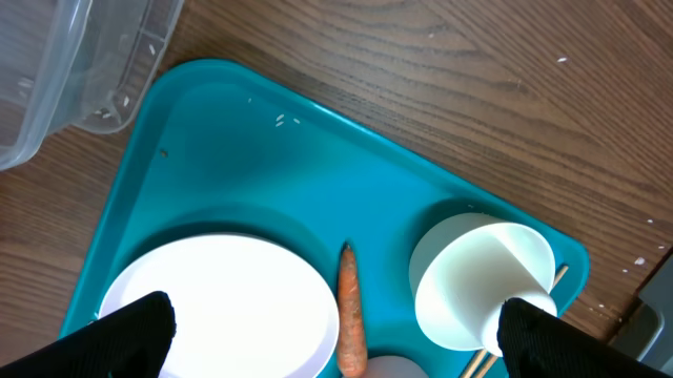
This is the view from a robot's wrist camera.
For alignment with the tray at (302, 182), would you move the gripper left or right? Use a full sentence.

With the gripper as reference, the tray sits to the left.

How far must you still advance to be level with the tray? Use a full sentence.

The along-axis distance from the fingertips to the tray works out to 166mm.

